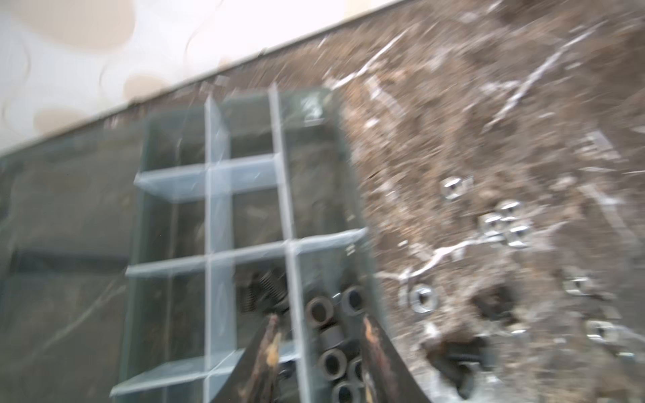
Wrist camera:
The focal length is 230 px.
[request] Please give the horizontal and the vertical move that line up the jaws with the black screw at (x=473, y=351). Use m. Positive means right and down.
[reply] (0.129, 0.104)
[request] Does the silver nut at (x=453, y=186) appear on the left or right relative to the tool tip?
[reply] right
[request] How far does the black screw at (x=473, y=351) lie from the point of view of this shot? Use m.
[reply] 0.189
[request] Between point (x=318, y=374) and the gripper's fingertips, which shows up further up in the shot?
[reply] the gripper's fingertips
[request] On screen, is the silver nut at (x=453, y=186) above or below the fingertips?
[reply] above
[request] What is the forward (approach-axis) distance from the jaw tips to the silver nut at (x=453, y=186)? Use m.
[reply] 0.166
